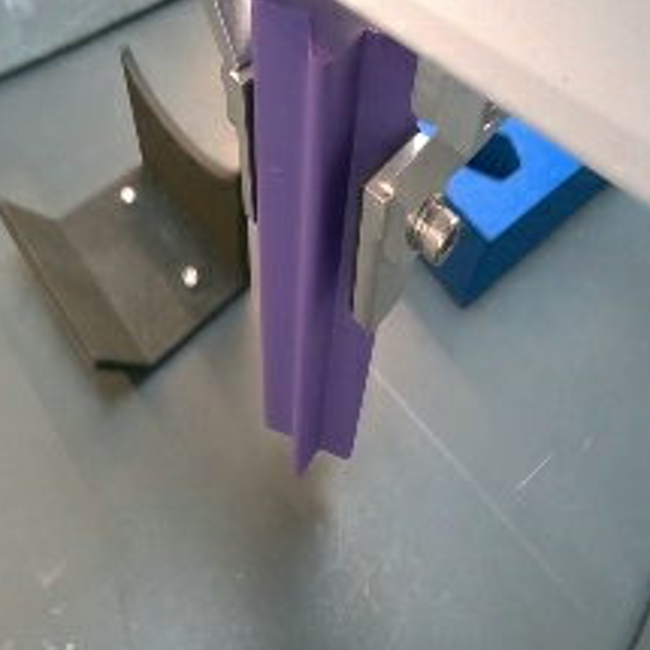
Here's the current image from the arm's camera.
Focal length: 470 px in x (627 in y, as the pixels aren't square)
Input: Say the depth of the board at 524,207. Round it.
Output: Its depth is about 12 inches.
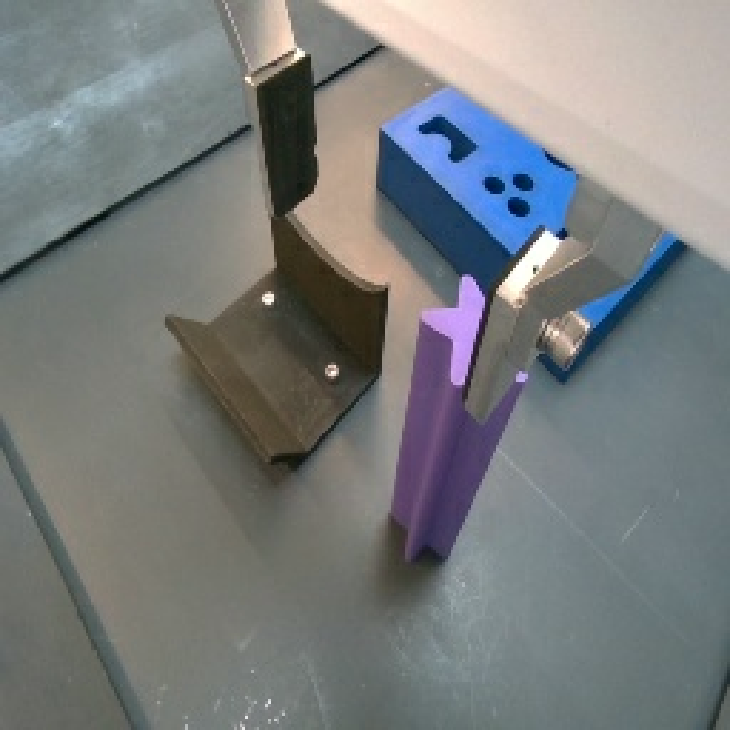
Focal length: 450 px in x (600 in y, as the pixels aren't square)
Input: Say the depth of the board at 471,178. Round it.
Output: Its depth is about 15 inches.
